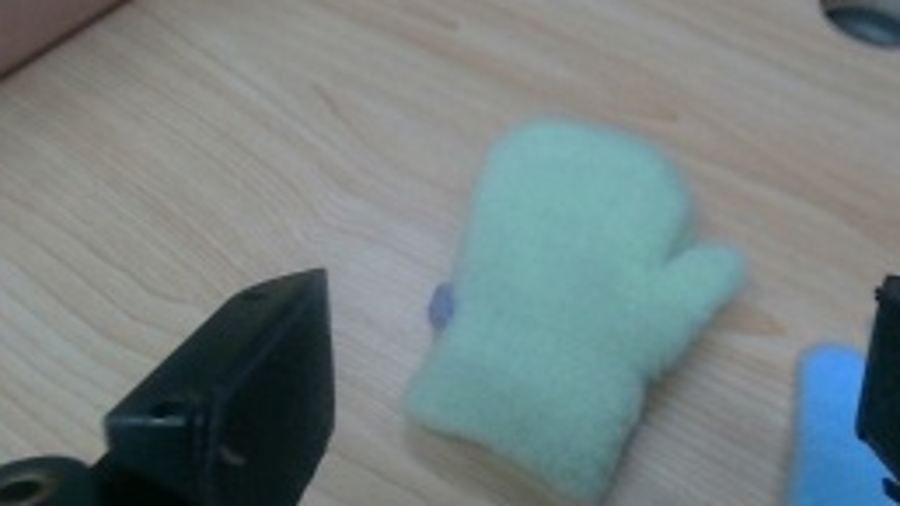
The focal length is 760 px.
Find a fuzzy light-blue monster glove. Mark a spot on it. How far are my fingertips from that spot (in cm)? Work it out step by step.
Where the fingertips would meet: pixel (582, 329), depth ~ 11.2 cm
Fuzzy light-blue monster glove: pixel (591, 291), depth ~ 21.4 cm
Forward = object depth - fingertip depth = 21.4 - 11.2 = 10.2 cm
Right of the fingertips ~ 1.1 cm
Down from the fingertips ~ -0.5 cm
Total distance = sqrt(forward**2 + right**2 + down**2) = sqrt(10.2**2 + 1.1**2 + (-0.5)**2) = 10.3 cm
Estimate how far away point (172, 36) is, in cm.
30.7
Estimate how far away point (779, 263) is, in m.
0.24
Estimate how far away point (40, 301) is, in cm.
23.7
